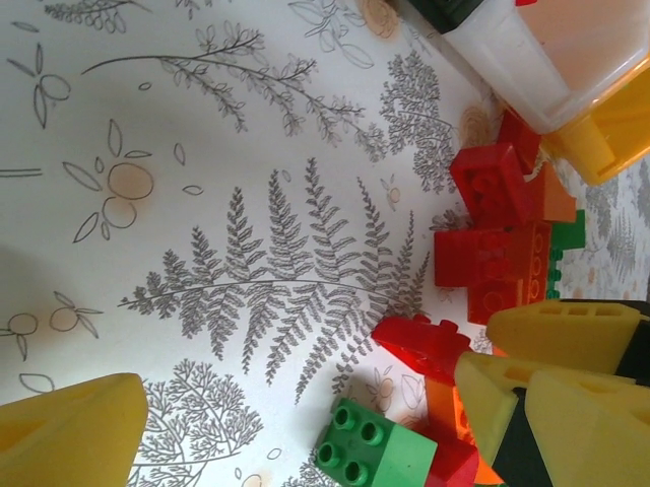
Question: Estimate depth: the spot at pixel (248, 226). In meters, please. Round it. Leave out the unit.
Answer: 0.15

Question: Give me the range from the camera to the spot at pixel (195, 471). In meters, please. Round it. Leave out the unit.
Answer: 0.14

Question: I want the one farther from the camera, the spot at pixel (23, 365) or the spot at pixel (534, 463).
Answer: spot at pixel (534, 463)

